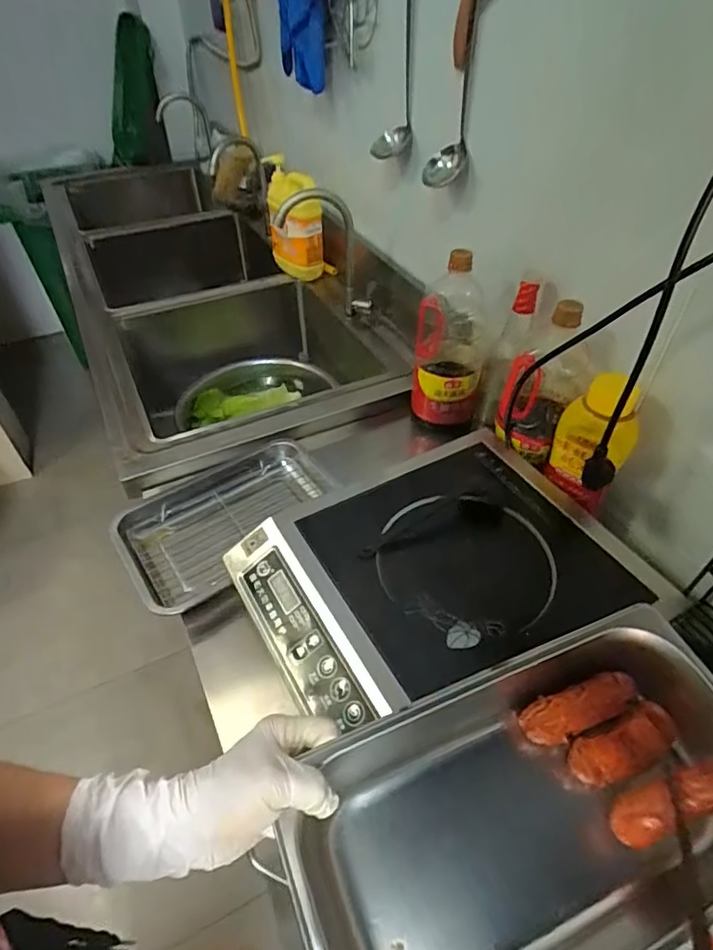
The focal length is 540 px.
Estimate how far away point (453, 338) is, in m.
0.835
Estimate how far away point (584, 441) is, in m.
0.673
